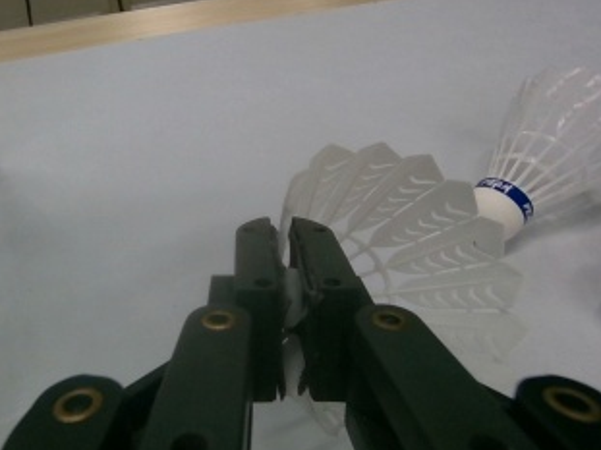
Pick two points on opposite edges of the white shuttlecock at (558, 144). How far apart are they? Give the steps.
True size ≈ 5.5 cm
Edges: (525, 83), (584, 190)
Size in pixels = √((584 - 525)² + (190 - 83)²) = 122 px
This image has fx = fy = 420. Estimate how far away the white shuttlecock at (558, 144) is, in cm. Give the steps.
Depth = focal length · true size / size in pixels = 420 · 5.5 / 122 = 18.9 cm
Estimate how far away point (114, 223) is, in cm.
20.1
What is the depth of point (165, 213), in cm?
20.5
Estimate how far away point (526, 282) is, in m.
0.178
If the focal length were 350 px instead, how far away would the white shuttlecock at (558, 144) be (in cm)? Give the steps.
Depth = focal length · true size / size in pixels = 350 · 5.5 / 122 = 15.8 cm
